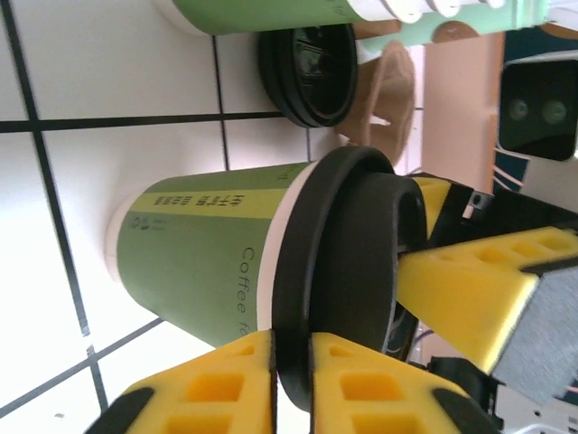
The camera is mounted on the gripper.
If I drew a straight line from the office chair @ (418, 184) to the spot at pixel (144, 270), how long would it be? No office chair in view, so I can't say.
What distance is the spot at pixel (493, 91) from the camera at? 59.7 cm.
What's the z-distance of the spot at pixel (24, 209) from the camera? 12.9 cm.
